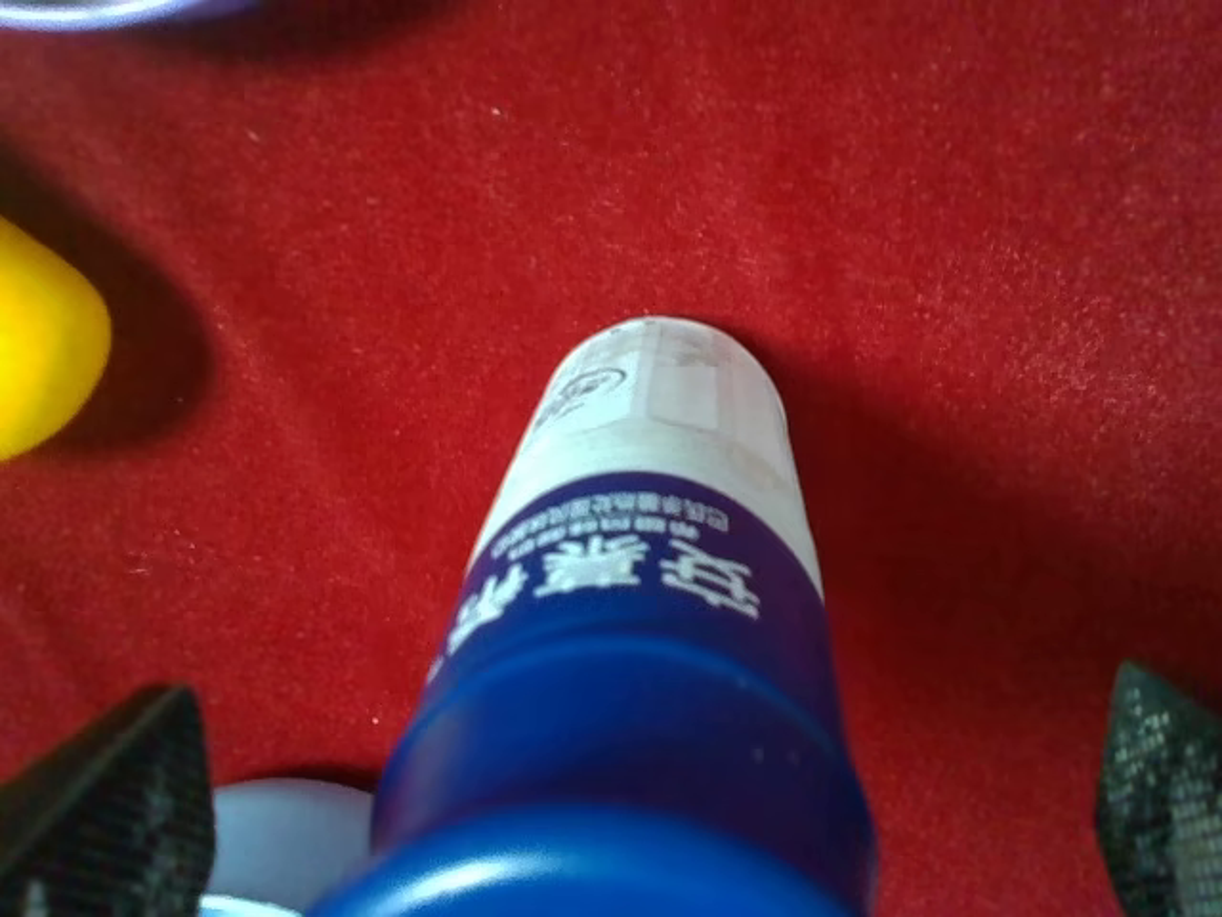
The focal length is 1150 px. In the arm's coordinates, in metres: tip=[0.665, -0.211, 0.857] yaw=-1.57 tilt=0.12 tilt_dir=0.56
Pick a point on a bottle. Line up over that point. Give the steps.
Bottle: pixel (621, 746)
Going straight down, the gripper lands at: (665, 433)
Offset right in the image ≈ -0.002 m
Offset up in the image ≈ 0.018 m (as if seen from straight overhead; perspective puts the point's pixel below the landing spot)
Image right, in the arm's axes = (cos(yaw), sin(yaw)) = (cos(-1.57), sin(-1.57)) = (0.001, -1.000)
Image up, in the arm's axes = (-sin(yaw), cos(yaw)) = (1.000, 0.001)
Move = offset right × image right + offset up × image up = -0.002 × (0.001, -1.000) + 0.018 × (1.000, 0.001) = (0.018, 0.002) m
New position = tip + move = (0.665, -0.211) + (0.018, 0.002) = (0.683, -0.209) m
Length of the move = √(0.018² + 0.002²) = 0.018 m
Lined up before moving (within 0.02 m)? 0.018 < 0.02, so yes
